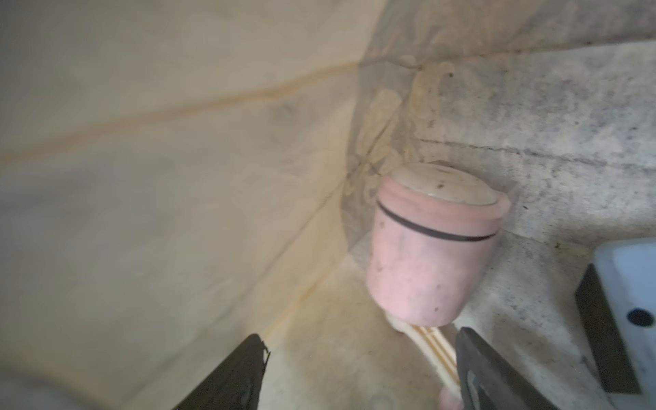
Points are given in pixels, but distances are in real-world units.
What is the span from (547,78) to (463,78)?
0.151 feet

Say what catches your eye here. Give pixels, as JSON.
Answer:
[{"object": "pink sharpener", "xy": [429, 256]}, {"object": "pale sharpener", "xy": [628, 295]}]

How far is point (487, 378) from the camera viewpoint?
73 millimetres

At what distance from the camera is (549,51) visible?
0.124m

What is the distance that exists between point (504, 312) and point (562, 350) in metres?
0.028

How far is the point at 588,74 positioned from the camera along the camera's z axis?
0.116 metres

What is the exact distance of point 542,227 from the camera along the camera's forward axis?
0.150 m

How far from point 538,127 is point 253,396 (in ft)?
0.641

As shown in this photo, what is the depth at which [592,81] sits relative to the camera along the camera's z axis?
11.5 cm

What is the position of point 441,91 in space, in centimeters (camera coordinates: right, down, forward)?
(8.1, -8.3, 17.4)

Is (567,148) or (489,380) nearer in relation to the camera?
(489,380)

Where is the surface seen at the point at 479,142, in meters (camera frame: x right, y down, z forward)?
(0.103, -0.045, 0.164)

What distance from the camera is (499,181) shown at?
0.161m

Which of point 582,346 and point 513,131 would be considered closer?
point 582,346

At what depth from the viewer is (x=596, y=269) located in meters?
0.108

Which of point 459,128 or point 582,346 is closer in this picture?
point 582,346

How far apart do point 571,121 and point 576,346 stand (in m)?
0.112

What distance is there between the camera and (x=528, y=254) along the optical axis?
0.152 metres
